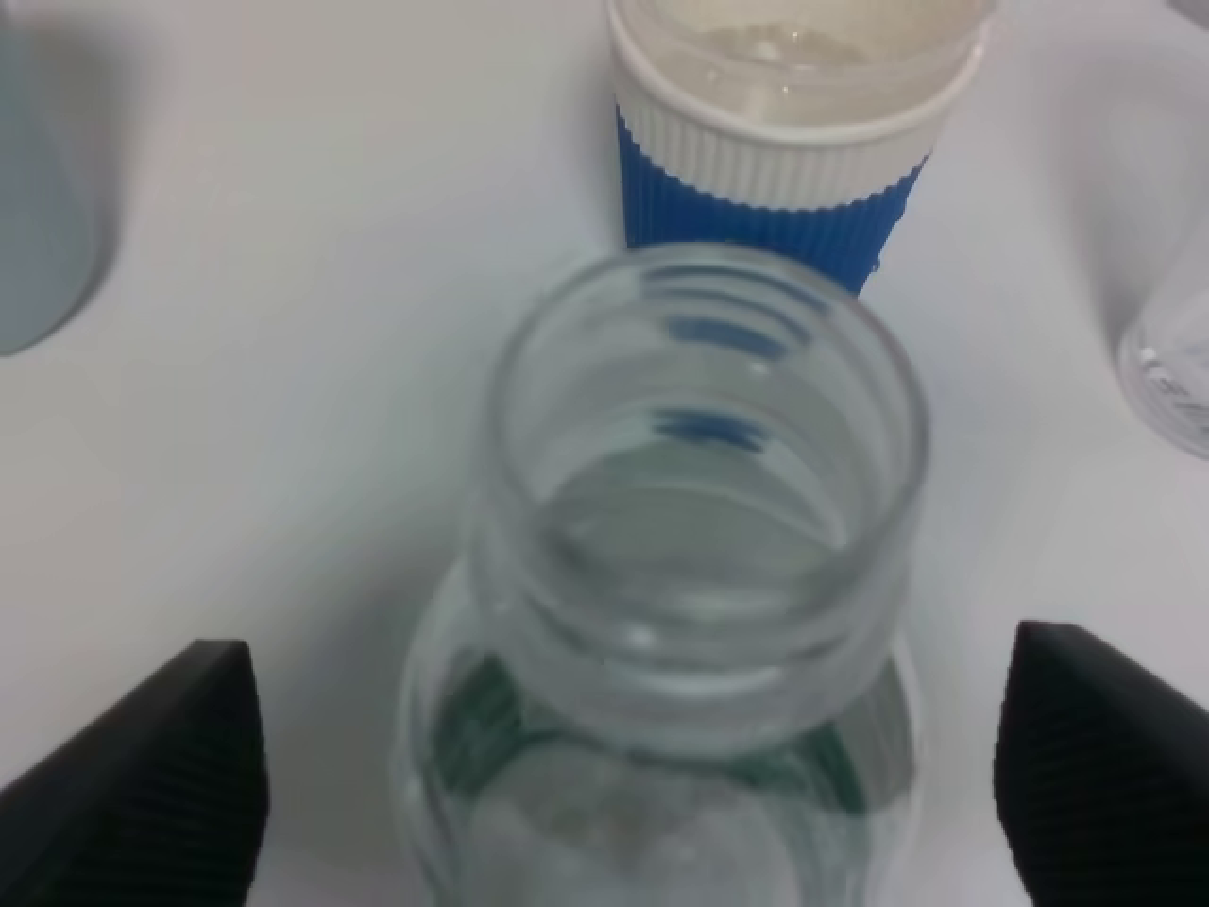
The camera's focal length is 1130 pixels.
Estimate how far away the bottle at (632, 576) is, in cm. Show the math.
Actual span: about 9.9 cm
Edge pixels: (453, 572), (906, 583)
Apparent span = sqrt((906 - 453)^2 + (583 - 572)^2) = 453 px
Depth = focal length * actual span / apparent span = 1130 * 9.9 / 453 = 24.7 cm
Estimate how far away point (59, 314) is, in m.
0.28
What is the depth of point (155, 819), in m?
0.09
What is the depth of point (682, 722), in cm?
22.8
